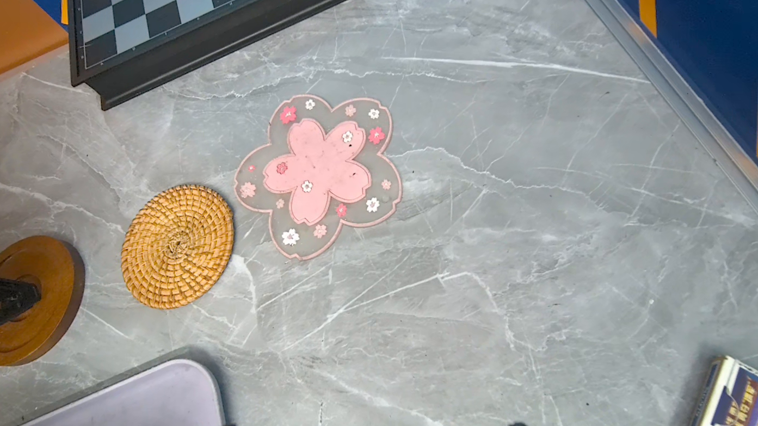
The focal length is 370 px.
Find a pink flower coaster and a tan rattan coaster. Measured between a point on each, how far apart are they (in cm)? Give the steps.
Pink flower coaster: pixel (321, 177), depth ~ 32.7 cm
Tan rattan coaster: pixel (176, 253), depth ~ 32.3 cm
Gap across the image ~ 14.2 cm
Depth gap = 32.7 - 32.3 = 0.4 cm
Straight-line distance = sqrt(gap across the image**2 + depth gap**2) = sqrt(14.2**2 + 0.4**2) = 14.2 cm
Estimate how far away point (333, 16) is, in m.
0.388
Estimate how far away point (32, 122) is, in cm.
41.2
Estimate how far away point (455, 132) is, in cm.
32.0
